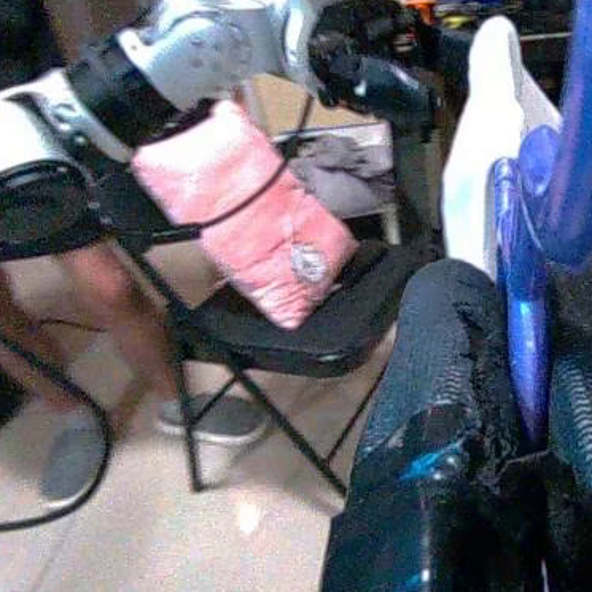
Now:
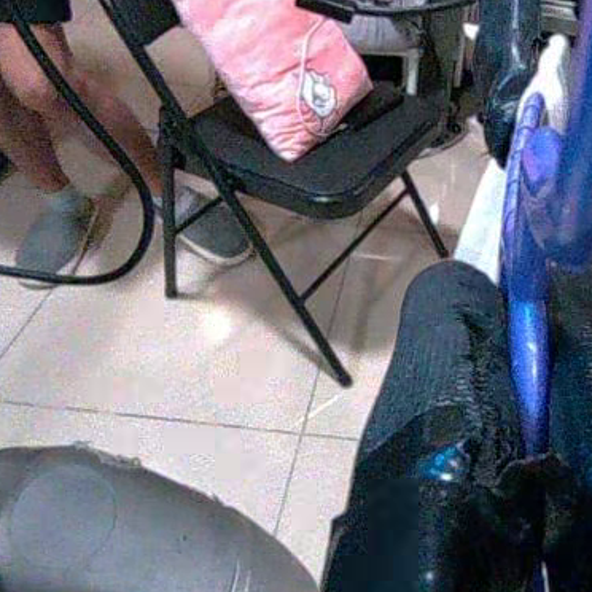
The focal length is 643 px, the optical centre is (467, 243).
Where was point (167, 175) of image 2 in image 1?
[178, 370]
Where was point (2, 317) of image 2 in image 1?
[30, 551]
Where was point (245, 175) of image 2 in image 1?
[252, 351]
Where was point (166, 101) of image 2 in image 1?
[169, 298]
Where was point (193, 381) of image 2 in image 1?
[232, 574]
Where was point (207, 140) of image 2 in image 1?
[212, 327]
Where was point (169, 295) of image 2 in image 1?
[195, 489]
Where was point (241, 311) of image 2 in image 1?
[267, 488]
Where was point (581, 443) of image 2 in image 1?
on the gripper
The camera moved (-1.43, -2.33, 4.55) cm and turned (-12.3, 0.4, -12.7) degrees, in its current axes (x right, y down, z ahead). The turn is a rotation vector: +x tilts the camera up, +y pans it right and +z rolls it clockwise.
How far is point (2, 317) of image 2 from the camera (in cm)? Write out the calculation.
Match in image 1: (30, 551)
Lens distortion: small
Corrected for the turn = (30, 551) rotated by (12.3, -0.4, 12.7) degrees = (10, 302)
Disparity in y = 302 - 317 = -15 px
Pixels from centre = 302 - 243 = 59 px
Depth = (focal length * move down - pixels from centre * move ahead) / disparity = (643 * (-2.33) - 59 * 4.55) / (-15) = (-1498.19 - 268.45) / (-15) = -1766.64 / (-15) = 117.8 cm
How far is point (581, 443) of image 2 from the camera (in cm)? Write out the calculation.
Match in image 1: it moves with the camera, so can't triangulate
Depth by eye: about 6.3 cm
